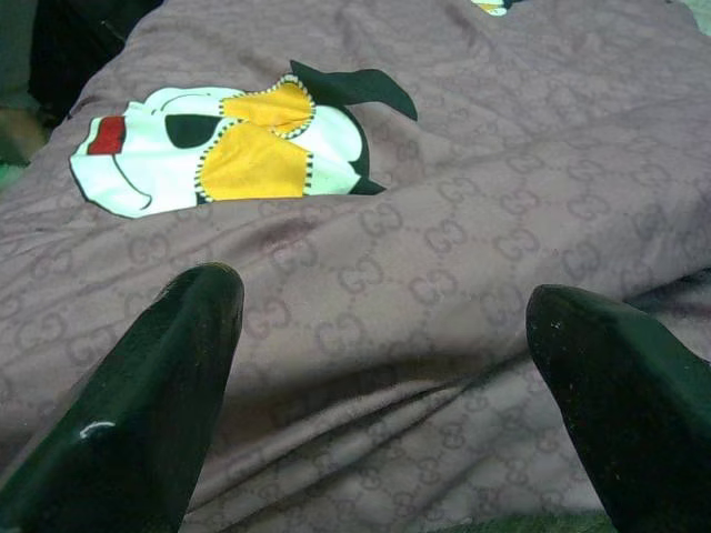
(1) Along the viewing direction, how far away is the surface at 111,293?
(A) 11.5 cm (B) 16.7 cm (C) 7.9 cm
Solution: B
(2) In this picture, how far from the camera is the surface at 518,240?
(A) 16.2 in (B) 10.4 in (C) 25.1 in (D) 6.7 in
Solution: D
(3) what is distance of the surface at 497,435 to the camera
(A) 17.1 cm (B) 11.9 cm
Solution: A
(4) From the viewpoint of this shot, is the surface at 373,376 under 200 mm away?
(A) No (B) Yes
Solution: B
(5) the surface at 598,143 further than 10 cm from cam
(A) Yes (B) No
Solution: A
